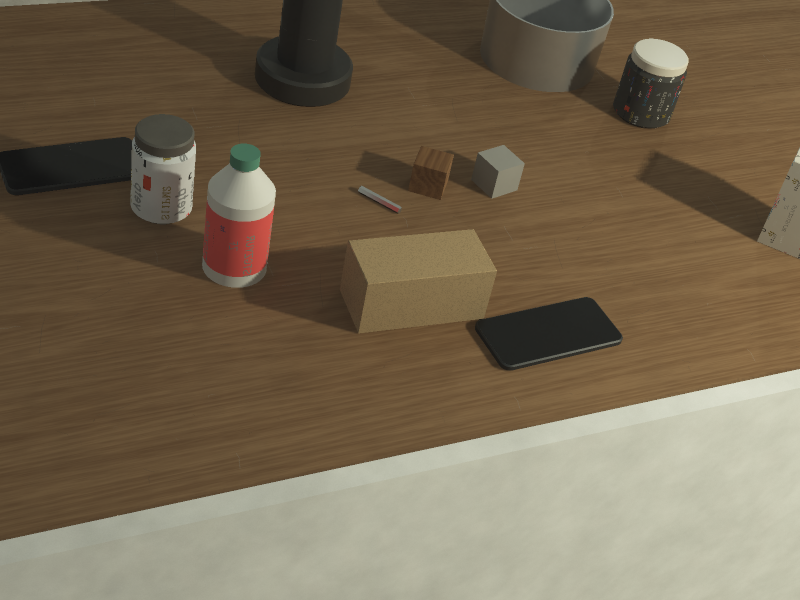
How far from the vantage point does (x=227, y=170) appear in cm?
128.3

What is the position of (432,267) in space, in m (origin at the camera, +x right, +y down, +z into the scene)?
(0.034, -0.034, 1.316)

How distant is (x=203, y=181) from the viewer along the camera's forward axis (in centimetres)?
147.4

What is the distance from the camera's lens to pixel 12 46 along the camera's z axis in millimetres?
1616

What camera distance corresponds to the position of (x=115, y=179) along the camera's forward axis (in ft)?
4.732

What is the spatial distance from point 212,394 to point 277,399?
63 millimetres

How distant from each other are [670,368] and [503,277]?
0.692ft

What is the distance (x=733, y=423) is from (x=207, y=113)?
0.780m

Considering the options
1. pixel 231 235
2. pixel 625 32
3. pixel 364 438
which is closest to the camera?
pixel 364 438

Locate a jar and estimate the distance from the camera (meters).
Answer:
(162,169), 1.349 meters

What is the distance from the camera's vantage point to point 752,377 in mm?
1375

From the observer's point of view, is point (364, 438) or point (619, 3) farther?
point (619, 3)

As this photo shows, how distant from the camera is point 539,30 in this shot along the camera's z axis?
1.679m

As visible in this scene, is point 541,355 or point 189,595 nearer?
point 189,595

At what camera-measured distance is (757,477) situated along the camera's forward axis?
47.36 inches

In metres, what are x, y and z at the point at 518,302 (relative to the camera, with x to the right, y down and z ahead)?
(0.131, 0.003, 1.405)

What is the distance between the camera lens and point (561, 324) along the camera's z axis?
137.7cm

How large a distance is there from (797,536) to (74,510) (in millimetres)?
736
